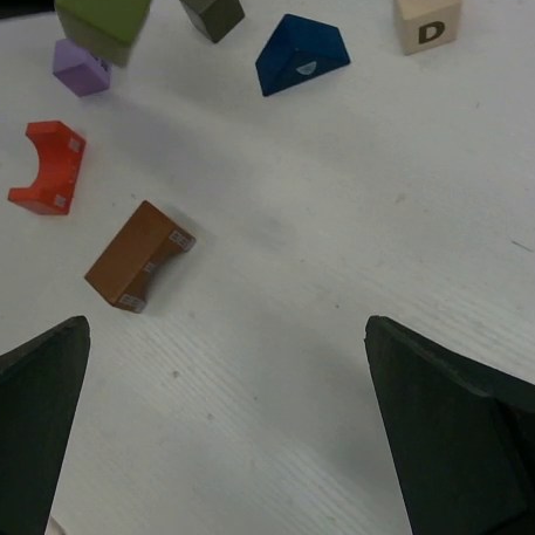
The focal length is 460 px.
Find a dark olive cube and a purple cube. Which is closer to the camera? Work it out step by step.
Dark olive cube: pixel (210, 1), depth ≈ 29.7 cm
Purple cube: pixel (86, 73), depth ≈ 33.0 cm
Compare the depths: 29.7 < 33.0
Closer: dark olive cube
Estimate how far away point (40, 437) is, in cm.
11.0
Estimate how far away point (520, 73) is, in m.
0.243
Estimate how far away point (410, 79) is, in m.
0.265
